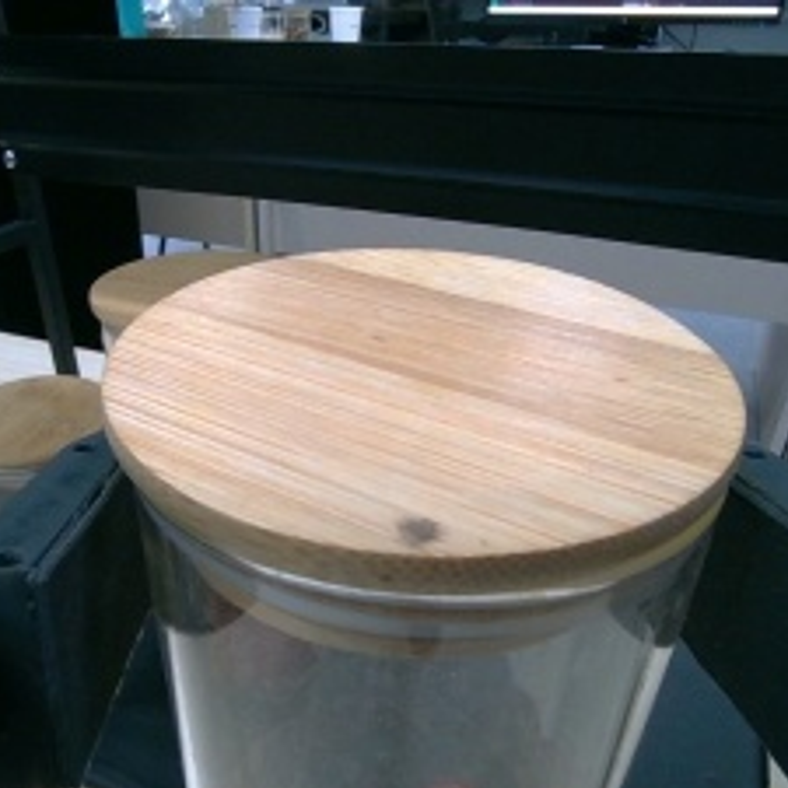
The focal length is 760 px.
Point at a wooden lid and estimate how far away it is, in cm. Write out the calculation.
Location: (415, 422)
Opposite edges: (106, 422), (744, 422)
Size in pixels = 744 - 106 = 638 px
Real size ≈ 5.6 cm
Depth = focal length * real size / size in pixels = 760 * 5.6 / 638 = 6.7 cm
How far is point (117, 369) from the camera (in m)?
0.07
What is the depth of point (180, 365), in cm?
7.4
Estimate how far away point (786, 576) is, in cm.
7.4
